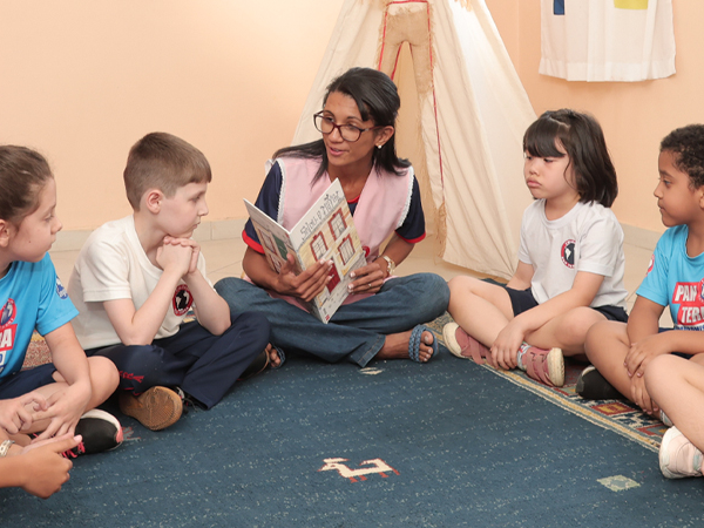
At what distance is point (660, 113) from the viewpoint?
3.05 metres

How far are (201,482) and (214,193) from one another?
7.42 ft

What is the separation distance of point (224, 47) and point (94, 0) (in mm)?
514

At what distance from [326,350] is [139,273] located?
0.47m

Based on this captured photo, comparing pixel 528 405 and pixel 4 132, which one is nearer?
pixel 528 405

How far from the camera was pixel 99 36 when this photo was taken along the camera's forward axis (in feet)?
10.6

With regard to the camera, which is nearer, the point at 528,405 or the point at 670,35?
the point at 528,405

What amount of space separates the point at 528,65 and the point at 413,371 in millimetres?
2125

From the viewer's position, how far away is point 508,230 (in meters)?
2.71

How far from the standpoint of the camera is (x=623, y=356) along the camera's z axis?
5.42 ft

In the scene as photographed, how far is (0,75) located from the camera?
10.2 ft

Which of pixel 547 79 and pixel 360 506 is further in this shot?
pixel 547 79

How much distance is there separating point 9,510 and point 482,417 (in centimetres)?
82

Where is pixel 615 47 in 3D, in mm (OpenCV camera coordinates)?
(912, -749, 3028)

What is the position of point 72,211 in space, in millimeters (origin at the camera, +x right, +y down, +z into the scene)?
(-1061, -198, 3299)

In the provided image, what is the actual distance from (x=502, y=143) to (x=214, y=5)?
1.32 meters

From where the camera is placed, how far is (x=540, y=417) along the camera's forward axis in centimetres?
161

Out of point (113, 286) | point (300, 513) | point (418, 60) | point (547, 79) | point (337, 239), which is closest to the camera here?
point (300, 513)

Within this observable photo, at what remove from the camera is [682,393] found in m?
1.38

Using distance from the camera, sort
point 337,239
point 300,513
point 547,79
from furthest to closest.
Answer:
1. point 547,79
2. point 337,239
3. point 300,513

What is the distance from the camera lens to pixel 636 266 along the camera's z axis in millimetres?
2898

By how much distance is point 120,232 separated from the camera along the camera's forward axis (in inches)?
64.7

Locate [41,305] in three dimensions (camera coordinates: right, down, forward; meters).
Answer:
(-0.52, 0.07, 1.45)
